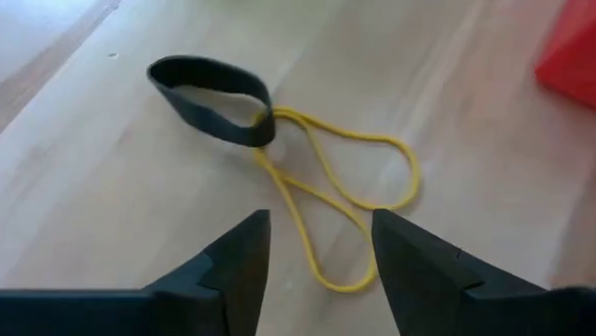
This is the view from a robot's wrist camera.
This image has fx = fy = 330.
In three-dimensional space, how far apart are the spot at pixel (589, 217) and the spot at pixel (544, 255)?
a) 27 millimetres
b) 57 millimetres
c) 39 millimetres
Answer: a) 27 millimetres
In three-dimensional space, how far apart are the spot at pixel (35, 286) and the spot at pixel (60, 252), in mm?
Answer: 15 millimetres.
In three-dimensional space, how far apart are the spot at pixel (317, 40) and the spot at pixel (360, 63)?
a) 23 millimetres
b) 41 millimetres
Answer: a) 23 millimetres
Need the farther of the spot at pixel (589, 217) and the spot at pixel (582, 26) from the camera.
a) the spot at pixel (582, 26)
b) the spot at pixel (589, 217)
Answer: b) the spot at pixel (589, 217)
